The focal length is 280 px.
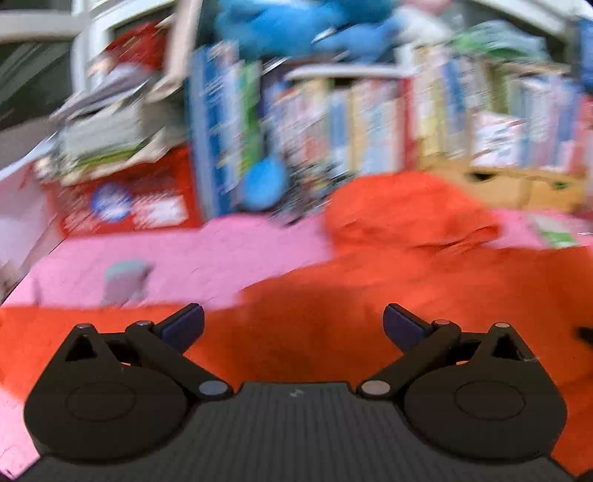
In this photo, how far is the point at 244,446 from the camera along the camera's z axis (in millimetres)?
41

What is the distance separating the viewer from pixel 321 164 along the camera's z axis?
0.450 meters

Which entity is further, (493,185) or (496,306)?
(493,185)

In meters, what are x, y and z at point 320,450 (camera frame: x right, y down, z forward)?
(0.005, 0.039, 0.041)

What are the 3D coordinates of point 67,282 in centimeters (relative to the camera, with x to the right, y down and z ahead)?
(-34.9, 6.6, 31.1)

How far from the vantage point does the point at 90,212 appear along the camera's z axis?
43.6 cm

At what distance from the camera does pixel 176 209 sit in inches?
16.90

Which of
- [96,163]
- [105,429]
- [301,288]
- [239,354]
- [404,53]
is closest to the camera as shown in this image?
[105,429]

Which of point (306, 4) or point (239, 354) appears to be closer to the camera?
point (239, 354)

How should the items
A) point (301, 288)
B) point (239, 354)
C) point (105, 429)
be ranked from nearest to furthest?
point (105, 429) < point (239, 354) < point (301, 288)

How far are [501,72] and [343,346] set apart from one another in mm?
580

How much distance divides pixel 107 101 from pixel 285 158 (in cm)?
31.4

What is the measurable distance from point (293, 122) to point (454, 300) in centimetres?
34.6

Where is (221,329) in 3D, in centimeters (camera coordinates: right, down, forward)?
(-5.5, 6.6, 19.2)

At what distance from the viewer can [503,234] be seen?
35.4cm

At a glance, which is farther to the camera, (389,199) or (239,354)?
(389,199)

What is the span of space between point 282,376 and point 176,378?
117 millimetres

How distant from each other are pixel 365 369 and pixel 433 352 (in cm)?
10.7

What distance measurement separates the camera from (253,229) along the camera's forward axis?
0.420m

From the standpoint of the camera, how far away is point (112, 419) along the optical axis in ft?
0.132

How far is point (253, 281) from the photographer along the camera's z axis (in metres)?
0.307

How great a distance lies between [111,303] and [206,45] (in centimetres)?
39.1

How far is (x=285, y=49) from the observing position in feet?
1.173
